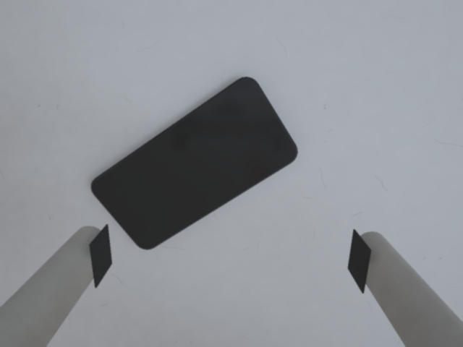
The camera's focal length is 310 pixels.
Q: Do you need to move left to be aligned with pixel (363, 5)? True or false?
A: False.
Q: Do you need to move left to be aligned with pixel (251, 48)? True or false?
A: False.
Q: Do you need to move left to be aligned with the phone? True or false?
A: True.
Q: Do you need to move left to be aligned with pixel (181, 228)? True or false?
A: True.
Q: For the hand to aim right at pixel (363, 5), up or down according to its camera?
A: Up.
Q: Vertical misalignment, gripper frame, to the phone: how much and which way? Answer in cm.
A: Up: 0.6 cm.
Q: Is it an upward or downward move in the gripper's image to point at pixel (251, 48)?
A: Up.
